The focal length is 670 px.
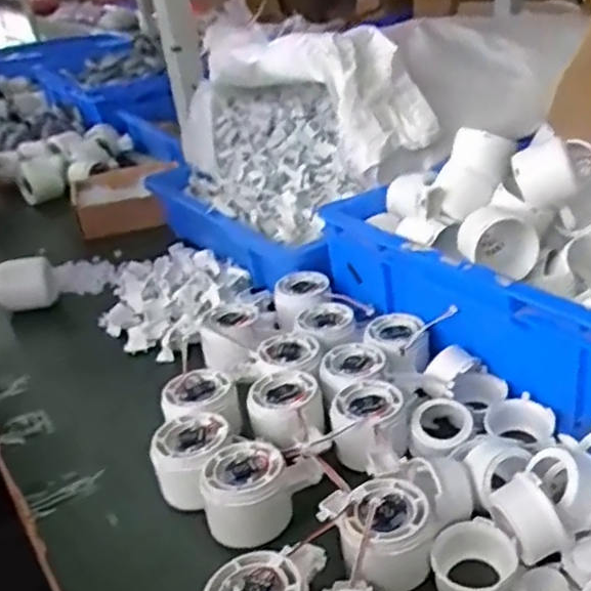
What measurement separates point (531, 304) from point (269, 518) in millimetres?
245

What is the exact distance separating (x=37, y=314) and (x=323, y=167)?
0.37 m

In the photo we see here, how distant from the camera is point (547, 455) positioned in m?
0.42

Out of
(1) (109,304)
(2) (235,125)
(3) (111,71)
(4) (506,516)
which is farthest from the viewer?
(3) (111,71)

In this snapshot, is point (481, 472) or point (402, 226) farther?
point (402, 226)

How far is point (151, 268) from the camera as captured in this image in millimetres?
834

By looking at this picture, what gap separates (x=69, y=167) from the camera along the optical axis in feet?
3.75

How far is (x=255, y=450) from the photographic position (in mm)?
483

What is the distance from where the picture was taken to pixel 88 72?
57.05 inches

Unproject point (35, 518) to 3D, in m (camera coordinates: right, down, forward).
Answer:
(-0.185, 0.165, 0.519)

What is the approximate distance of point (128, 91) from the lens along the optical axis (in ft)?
4.51

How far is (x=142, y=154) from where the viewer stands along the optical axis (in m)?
1.31

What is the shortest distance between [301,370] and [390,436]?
10.5 cm

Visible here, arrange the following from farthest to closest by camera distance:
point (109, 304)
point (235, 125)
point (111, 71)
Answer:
point (111, 71), point (235, 125), point (109, 304)

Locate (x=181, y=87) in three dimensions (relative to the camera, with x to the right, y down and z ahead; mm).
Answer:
(-156, -298, 1014)

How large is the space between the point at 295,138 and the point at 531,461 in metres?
0.57

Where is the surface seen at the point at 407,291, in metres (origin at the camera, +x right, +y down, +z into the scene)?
(0.105, -0.003, 0.604)

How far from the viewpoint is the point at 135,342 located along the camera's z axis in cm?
71.2

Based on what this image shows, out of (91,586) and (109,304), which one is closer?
(91,586)

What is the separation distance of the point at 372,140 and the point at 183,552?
1.432 feet

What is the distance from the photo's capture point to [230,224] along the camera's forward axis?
78.5cm

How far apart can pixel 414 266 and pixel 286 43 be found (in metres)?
0.30
